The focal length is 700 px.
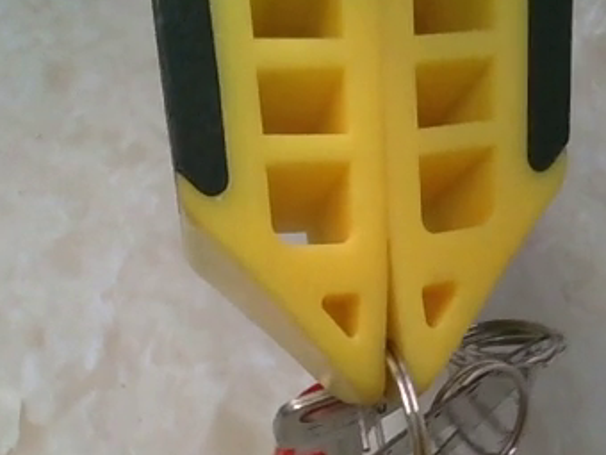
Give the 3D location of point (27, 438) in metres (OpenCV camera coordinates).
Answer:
(-0.106, 0.081, 0.265)

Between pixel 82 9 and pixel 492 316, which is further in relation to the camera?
pixel 82 9

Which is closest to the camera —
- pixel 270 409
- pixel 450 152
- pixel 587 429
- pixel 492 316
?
pixel 450 152

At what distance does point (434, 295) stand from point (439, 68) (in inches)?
1.14

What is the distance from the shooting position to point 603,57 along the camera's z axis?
0.503 meters

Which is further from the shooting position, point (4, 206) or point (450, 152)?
point (4, 206)

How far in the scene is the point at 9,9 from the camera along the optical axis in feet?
1.358

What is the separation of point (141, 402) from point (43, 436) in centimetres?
3.9

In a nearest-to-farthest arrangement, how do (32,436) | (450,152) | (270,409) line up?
(450,152)
(32,436)
(270,409)

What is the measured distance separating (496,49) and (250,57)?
0.031m

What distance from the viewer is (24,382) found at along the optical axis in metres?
0.279

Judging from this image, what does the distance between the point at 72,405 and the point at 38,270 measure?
2.66 inches

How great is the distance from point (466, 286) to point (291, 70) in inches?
1.38

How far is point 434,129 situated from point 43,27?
372mm

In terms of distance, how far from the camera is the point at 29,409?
0.894ft

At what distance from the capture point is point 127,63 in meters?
0.405

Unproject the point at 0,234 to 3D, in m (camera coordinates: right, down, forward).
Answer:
(-0.135, 0.004, 0.321)

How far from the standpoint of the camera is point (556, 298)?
14.07 inches

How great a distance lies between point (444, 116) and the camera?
0.101 metres

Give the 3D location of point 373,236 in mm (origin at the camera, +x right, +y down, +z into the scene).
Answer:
(9, 1, 89)

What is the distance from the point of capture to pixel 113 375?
11.33 inches

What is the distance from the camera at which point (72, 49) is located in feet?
1.324

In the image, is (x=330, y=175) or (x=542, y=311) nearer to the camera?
(x=330, y=175)
